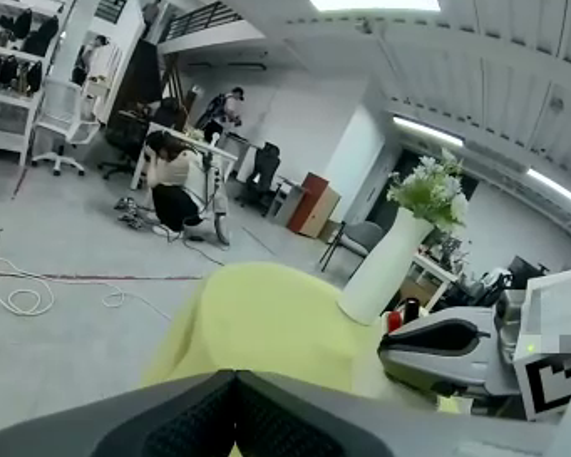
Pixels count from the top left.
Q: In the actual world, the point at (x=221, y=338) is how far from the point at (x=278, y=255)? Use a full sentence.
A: The distance from the point at (x=221, y=338) to the point at (x=278, y=255) is 2.54 meters.
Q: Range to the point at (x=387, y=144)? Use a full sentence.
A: As far as I can tell, the point at (x=387, y=144) is 5.10 meters from the camera.
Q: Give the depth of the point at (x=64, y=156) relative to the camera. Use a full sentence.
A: From the lens, the point at (x=64, y=156) is about 2.00 meters away.
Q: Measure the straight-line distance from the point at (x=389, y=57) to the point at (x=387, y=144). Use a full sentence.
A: The estimated distance from the point at (x=387, y=144) to the point at (x=389, y=57) is 2.22 meters.
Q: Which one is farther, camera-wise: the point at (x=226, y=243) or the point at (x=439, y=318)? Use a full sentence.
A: Comparing the point at (x=226, y=243) with the point at (x=439, y=318), the object at greater depth is the point at (x=226, y=243).
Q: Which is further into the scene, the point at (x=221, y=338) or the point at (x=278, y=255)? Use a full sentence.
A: Of the point at (x=221, y=338) and the point at (x=278, y=255), the more remote from the camera is the point at (x=278, y=255).
